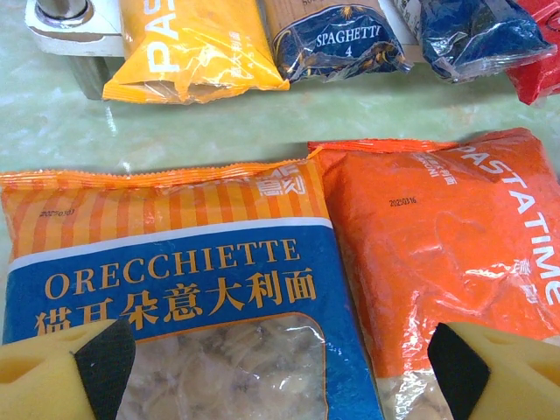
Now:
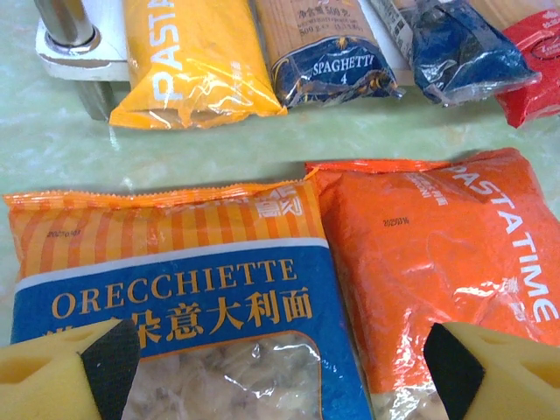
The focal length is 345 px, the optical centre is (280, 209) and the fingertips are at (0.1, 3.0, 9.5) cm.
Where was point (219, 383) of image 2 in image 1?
[219, 366]
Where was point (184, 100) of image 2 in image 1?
[180, 72]
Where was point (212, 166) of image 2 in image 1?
[212, 147]
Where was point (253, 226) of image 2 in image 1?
[254, 205]
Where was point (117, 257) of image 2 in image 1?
[112, 237]
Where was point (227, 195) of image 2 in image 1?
[227, 175]
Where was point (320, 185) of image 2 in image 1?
[324, 164]
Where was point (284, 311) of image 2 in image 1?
[287, 291]
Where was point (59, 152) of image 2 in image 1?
[54, 133]
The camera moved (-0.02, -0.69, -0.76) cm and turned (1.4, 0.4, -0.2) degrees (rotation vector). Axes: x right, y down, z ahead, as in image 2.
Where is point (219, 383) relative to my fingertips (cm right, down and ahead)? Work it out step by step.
Match in image 1: (219, 366)
Lens distortion: small
Corrected for the turn = (219, 366) rotated by (-1.4, -0.4, 0.2) degrees = (215, 376)
Shift in y = 376 − 383 = -7 px, too small to triangulate
Depth ≈ 15.4 cm
Right of the camera = (x − centre x) × depth ÷ focal length = (219 − 280) × 15.4 ÷ 345 = -2.7 cm
Down from the camera = (y − centre y) × depth ÷ focal length = (383 − 209) × 15.4 ÷ 345 = 7.8 cm
From the fingertips = (right, down, depth) − fingertips = (-2.7, 7.8, 15.4) − (0.1, 3.0, 9.5) = (-2.8, 4.8, 5.9) cm
Between the fingers? no
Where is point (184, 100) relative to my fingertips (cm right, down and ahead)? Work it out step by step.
Match in image 1: (180, 72)
Lens distortion: small
Corrected for the turn = (180, 72) rotated by (-1.4, -0.4, 0.2) degrees = (179, 81)
Shift in y = 81 − 100 = -19 px
Pixels from centre = 81 − 209 = -128 px
Depth = (focal length × move down − pixels from centre × move ahead) ÷ shift = (345 × (-0.69) − (-128) × (-0.76)) ÷ (-19) = (-238.05 − 97.28) ÷ (-19) = -335.33 ÷ (-19) = 17.6 cm
Right of the camera = (x − centre x) × depth ÷ focal length = (184 − 280) × 17.6 ÷ 345 = -4.9 cm
Down from the camera = (y − centre y) × depth ÷ focal length = (100 − 209) × 17.6 ÷ 345 = -5.6 cm
From the fingertips = (right, down, depth) − fingertips = (-4.9, -5.6, 17.6) − (0.1, 3.0, 9.5) = (-5.0, -8.6, 8.1) cm
Between the fingers? no
